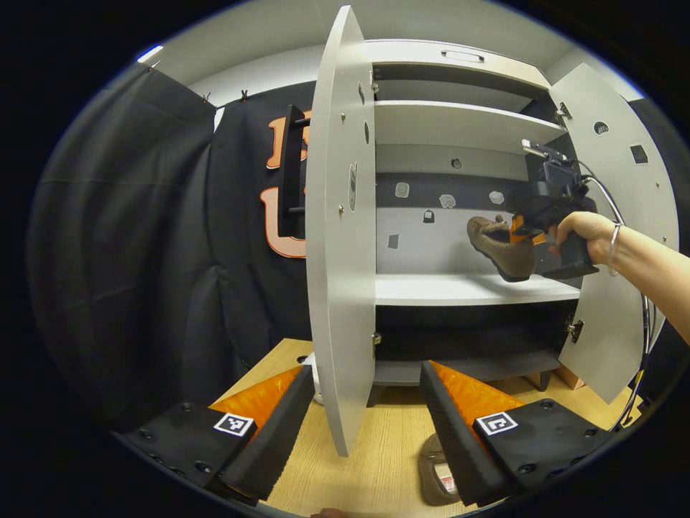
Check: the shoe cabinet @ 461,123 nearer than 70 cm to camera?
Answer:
Yes
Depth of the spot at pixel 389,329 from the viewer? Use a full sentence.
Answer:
The z-distance from the camera to the spot at pixel 389,329 is 62.4 cm.
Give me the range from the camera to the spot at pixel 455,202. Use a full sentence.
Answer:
The estimated depth of the spot at pixel 455,202 from the camera is 60.9 cm.
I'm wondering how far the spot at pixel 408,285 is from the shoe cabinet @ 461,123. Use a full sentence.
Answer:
Going straight from the shoe cabinet @ 461,123 to the spot at pixel 408,285 covers 49.7 cm.
